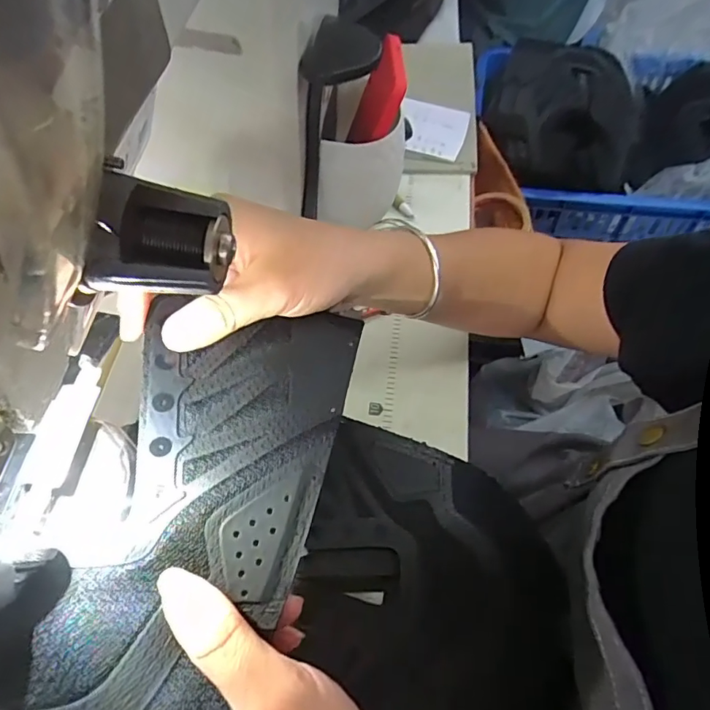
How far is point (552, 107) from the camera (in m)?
0.751
